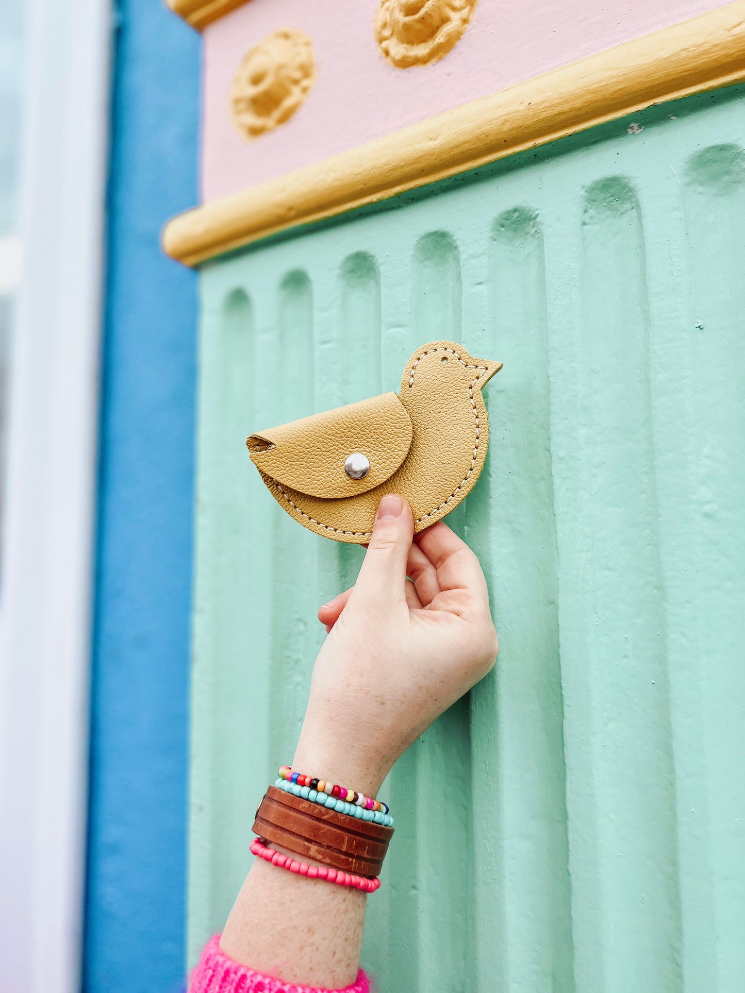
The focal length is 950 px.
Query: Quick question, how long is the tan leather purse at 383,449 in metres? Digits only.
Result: 0.129
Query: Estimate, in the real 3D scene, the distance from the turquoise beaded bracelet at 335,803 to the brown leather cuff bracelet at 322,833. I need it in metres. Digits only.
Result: 0.014
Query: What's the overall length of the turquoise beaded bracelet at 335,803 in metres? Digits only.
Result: 0.055
